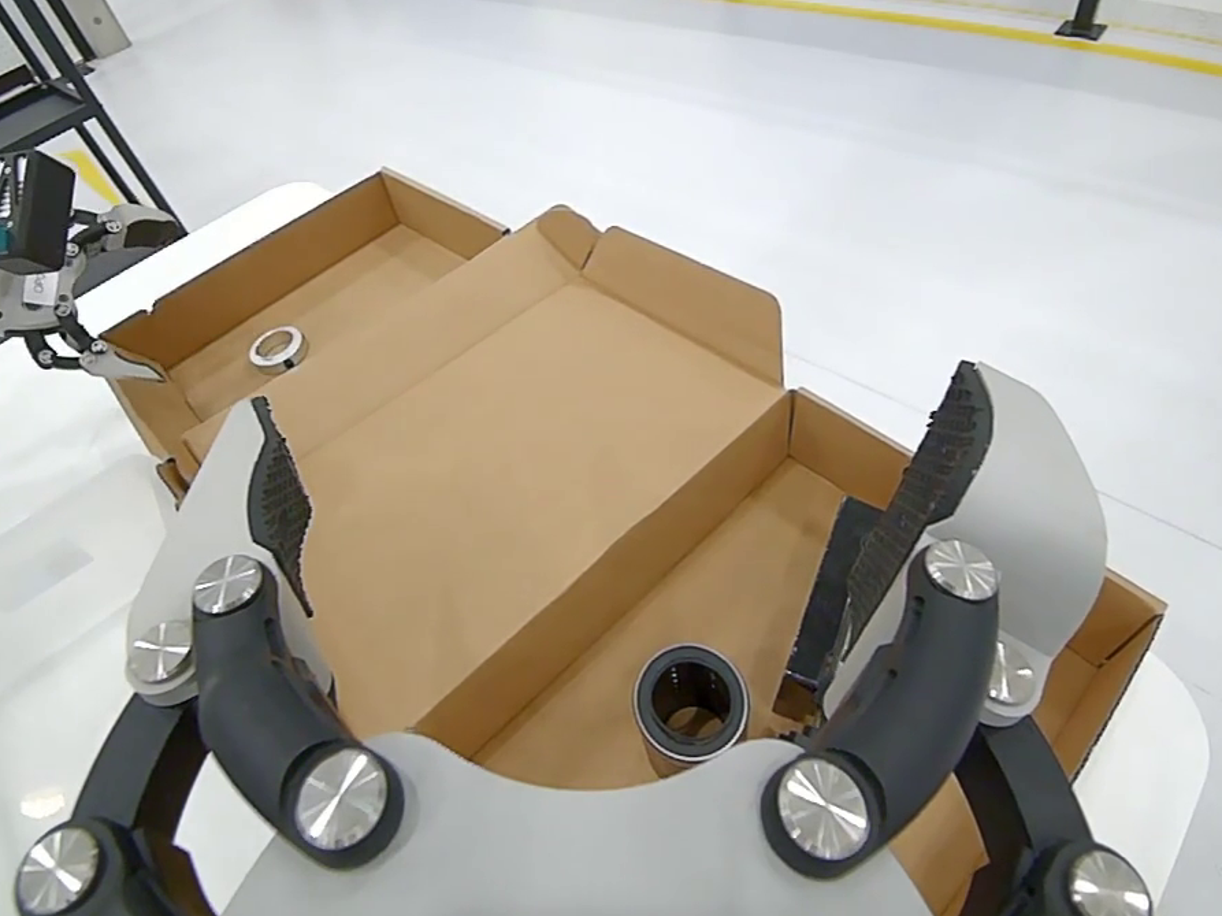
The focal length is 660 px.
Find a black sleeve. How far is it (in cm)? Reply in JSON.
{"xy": [689, 698], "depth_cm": 32.3}
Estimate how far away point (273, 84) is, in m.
3.038
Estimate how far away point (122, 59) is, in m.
3.775
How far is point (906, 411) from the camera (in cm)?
124.7
